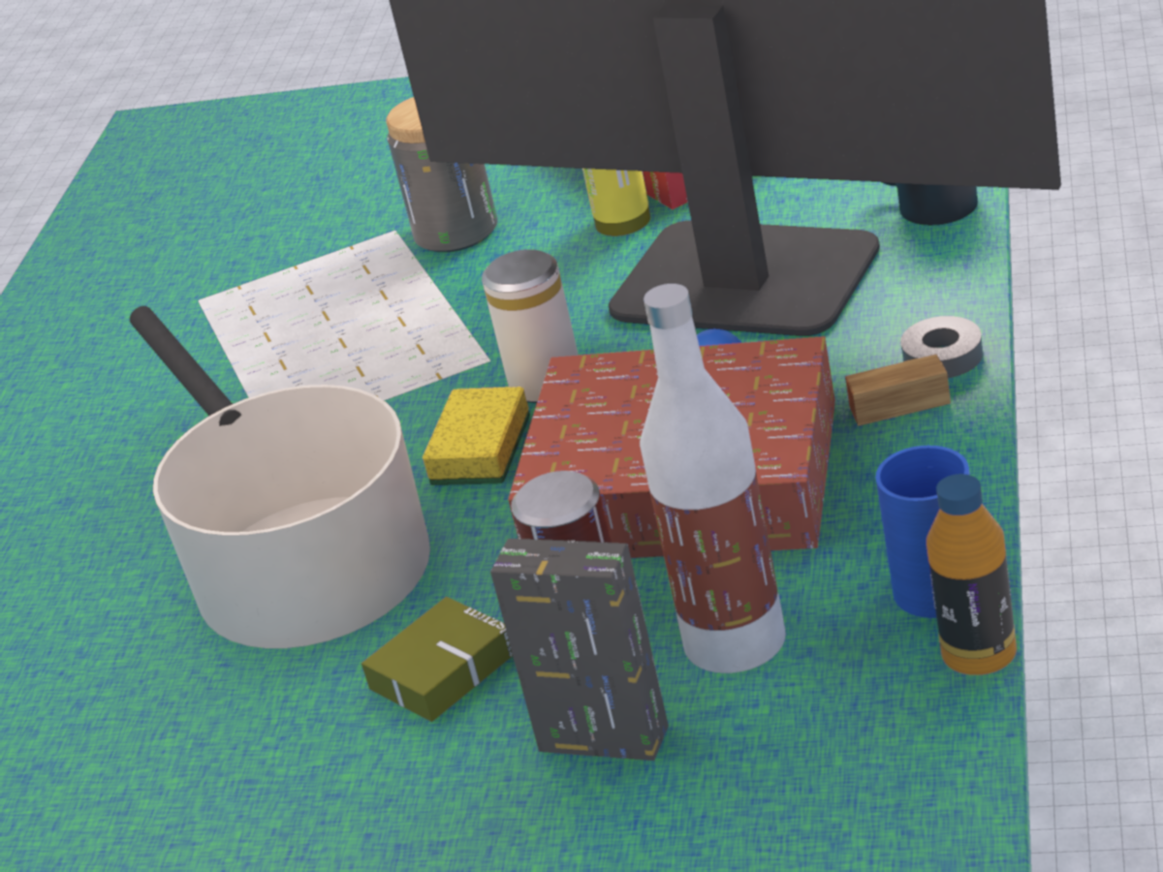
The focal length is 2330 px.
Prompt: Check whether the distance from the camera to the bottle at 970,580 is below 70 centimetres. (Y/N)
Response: N

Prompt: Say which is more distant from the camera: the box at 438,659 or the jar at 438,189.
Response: the jar

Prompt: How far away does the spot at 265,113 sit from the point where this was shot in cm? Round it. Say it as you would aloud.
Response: two hundred sixty-four centimetres

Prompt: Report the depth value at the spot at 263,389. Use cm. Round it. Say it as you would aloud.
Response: two hundred fifteen centimetres

